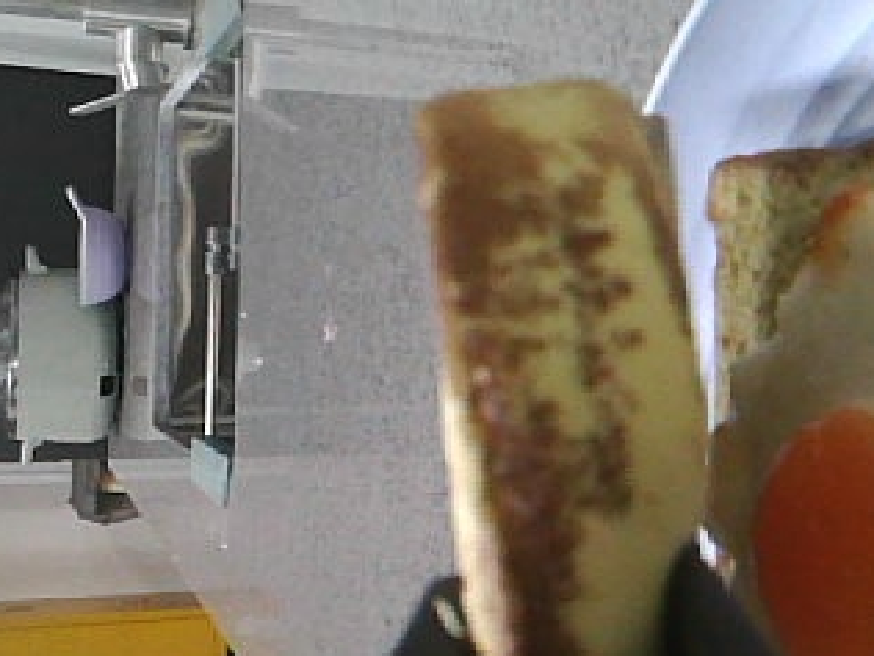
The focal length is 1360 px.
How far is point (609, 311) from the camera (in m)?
0.097
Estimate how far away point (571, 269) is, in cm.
9.8
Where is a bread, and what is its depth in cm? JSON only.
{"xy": [573, 402], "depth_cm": 9.5}
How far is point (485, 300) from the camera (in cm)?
9.6
